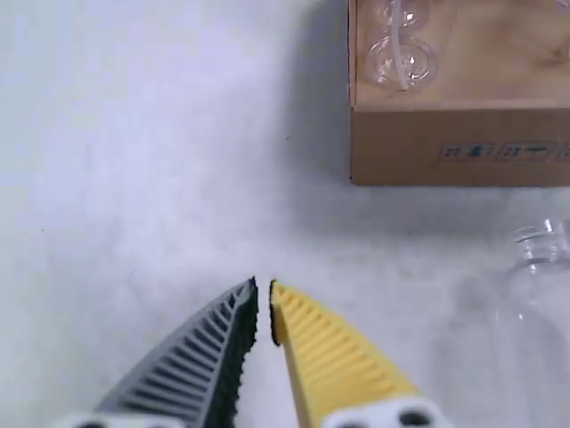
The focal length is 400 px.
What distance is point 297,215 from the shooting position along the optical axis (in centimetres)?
19.9

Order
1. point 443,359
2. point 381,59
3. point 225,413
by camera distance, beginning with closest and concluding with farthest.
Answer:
point 225,413, point 443,359, point 381,59

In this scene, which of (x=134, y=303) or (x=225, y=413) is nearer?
(x=225, y=413)

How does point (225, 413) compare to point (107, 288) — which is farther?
point (107, 288)

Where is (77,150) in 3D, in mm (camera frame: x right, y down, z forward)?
(-122, -37, 235)

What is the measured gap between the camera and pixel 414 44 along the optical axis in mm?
230

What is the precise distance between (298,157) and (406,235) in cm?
7.0

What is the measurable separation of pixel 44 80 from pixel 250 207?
0.177 m

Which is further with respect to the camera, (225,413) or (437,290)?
(437,290)

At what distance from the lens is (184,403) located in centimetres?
8.1

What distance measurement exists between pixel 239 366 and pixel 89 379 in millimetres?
103

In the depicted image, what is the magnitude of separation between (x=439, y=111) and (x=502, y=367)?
102 millimetres

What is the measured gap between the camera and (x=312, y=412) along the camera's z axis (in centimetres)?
8.1

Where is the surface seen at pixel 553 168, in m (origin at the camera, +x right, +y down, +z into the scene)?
(0.117, -0.020, 0.177)

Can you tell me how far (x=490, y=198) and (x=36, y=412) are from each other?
0.729ft

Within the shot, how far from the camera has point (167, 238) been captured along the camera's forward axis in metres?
0.200

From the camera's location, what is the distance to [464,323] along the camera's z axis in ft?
0.548

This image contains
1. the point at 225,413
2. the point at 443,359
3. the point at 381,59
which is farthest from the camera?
the point at 381,59

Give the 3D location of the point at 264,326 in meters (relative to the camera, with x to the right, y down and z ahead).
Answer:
(-0.009, 0.048, 0.172)

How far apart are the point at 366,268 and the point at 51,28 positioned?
287 millimetres

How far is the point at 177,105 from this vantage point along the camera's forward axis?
243mm

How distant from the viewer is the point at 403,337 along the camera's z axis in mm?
167

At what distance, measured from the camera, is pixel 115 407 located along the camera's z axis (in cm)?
8.0
